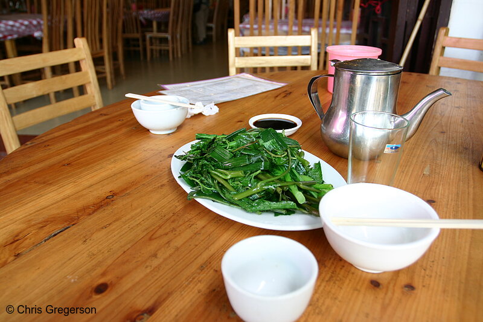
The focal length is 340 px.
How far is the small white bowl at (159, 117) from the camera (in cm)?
96.2
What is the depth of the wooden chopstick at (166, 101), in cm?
96.9
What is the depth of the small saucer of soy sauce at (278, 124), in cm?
99.3
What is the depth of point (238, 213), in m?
0.577
